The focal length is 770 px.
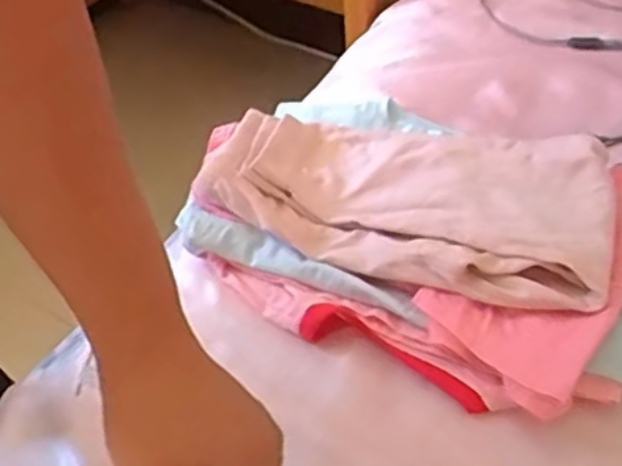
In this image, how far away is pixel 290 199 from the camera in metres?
0.624

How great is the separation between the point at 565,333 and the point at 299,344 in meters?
0.193

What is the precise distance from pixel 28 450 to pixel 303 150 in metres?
0.331

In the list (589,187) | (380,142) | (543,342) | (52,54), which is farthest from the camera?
(380,142)

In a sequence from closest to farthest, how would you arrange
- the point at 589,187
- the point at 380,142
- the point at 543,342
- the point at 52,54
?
the point at 52,54
the point at 543,342
the point at 589,187
the point at 380,142

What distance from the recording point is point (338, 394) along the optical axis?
1.814 ft

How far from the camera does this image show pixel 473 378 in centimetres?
54.4

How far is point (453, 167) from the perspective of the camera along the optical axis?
653mm

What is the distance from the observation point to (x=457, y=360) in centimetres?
55.0

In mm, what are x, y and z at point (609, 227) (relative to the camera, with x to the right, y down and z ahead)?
(227, -5, 579)

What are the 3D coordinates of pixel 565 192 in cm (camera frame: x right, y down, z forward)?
(20.0, -3.2, 60.0)

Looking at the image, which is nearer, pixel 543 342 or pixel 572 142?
pixel 543 342

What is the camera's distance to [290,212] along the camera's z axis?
625mm

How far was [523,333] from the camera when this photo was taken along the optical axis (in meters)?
0.538

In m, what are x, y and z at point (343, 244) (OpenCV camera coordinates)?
(0.026, 0.009, 0.609)

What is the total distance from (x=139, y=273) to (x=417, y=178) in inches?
12.82

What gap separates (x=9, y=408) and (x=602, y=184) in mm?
482

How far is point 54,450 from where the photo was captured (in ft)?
1.763

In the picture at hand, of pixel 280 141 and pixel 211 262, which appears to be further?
pixel 280 141

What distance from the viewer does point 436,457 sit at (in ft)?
1.679

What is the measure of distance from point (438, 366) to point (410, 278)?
68mm

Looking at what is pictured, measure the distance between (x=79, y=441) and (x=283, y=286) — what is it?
0.608ft
